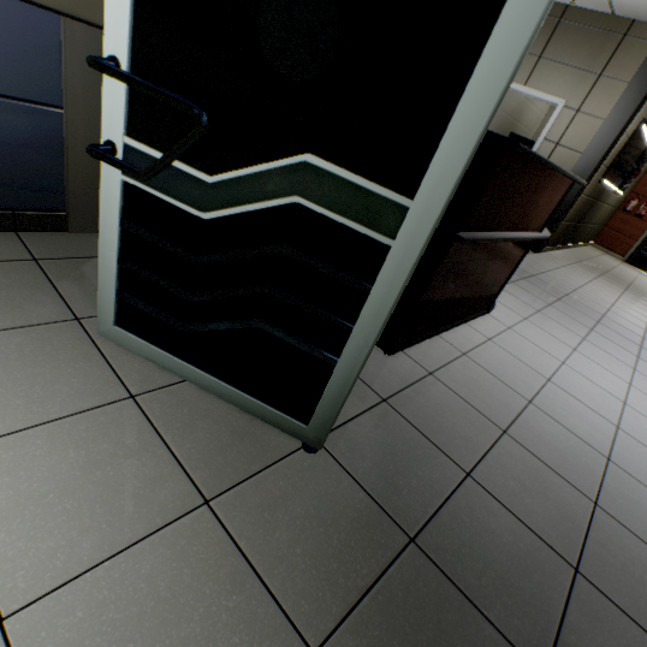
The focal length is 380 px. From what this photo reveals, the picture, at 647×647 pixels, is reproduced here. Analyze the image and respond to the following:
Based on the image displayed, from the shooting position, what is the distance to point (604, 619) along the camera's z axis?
127cm

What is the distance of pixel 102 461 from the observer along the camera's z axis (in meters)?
1.16

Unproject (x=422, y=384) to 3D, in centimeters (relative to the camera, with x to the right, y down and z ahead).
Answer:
(56, 35, 213)

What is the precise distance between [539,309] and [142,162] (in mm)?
4115

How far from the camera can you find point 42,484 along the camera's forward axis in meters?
1.05

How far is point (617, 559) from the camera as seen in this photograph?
60.0 inches

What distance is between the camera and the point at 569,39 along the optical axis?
6218mm

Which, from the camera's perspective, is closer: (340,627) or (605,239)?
(340,627)

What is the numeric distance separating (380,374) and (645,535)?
1427 millimetres

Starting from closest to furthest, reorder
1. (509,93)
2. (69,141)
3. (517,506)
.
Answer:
(517,506)
(69,141)
(509,93)

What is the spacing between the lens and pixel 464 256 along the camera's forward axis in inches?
86.5

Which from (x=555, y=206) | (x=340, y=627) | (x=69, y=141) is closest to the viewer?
(x=340, y=627)

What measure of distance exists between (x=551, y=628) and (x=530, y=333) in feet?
8.72

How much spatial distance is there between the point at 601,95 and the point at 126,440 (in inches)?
310

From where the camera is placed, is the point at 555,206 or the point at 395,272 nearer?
the point at 395,272

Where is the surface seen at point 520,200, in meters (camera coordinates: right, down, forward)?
(1.15, -0.71, 2.27)

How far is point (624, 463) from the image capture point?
2159 millimetres

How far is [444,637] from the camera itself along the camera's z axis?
3.45 feet

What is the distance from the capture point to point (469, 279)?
252 centimetres

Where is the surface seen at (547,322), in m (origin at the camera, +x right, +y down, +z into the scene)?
(2.27, 0.01, 3.85)

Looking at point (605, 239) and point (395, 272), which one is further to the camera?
point (605, 239)

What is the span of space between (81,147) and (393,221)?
179 centimetres

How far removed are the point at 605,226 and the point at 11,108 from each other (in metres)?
13.5
